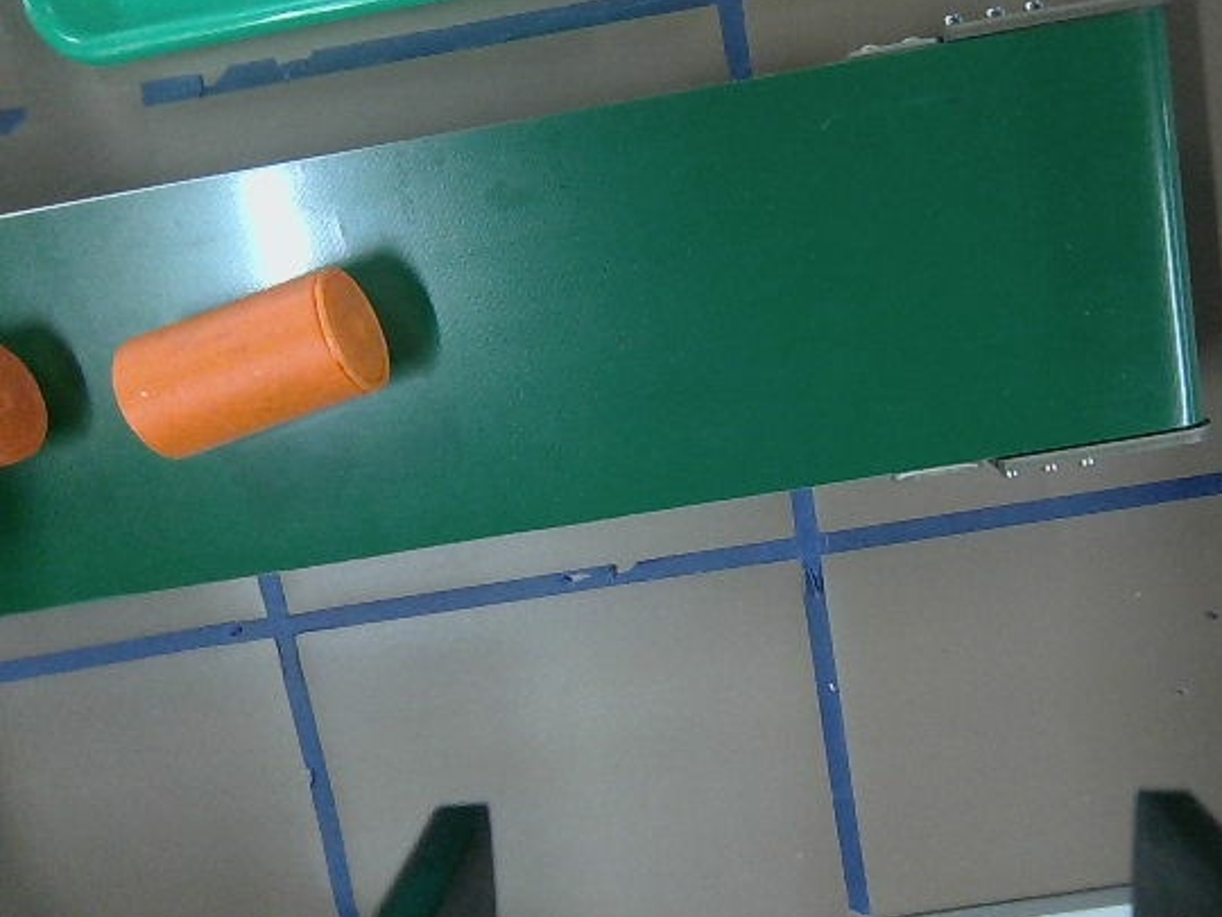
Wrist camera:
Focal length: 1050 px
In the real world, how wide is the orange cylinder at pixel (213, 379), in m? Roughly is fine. about 0.04 m
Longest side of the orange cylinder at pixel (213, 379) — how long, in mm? about 92 mm
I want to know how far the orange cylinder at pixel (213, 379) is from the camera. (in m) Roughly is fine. about 0.36 m
